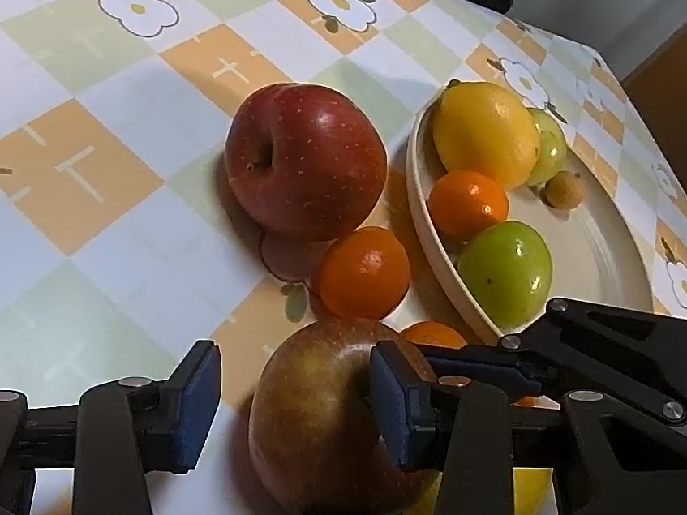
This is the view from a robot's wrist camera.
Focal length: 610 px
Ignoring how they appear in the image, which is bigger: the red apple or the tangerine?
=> red apple
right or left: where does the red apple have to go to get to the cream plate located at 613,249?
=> right
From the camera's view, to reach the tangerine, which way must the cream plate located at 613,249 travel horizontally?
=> left
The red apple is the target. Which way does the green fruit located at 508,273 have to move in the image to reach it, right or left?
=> left
